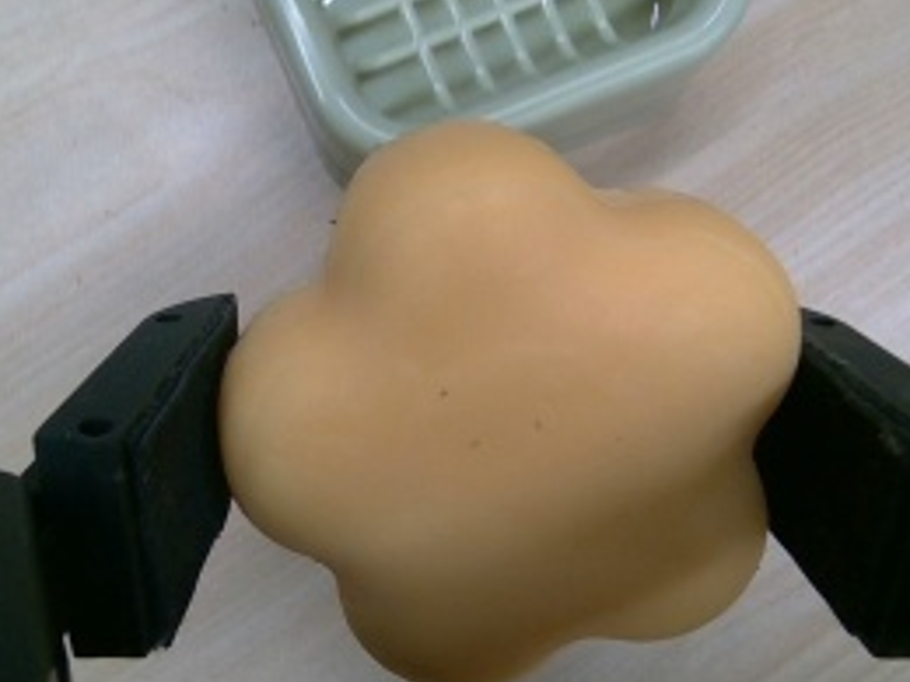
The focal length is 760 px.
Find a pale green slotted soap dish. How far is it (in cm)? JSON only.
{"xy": [533, 29], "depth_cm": 15.0}
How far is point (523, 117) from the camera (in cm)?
13.4
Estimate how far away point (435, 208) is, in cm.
7.4
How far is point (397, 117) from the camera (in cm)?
14.9
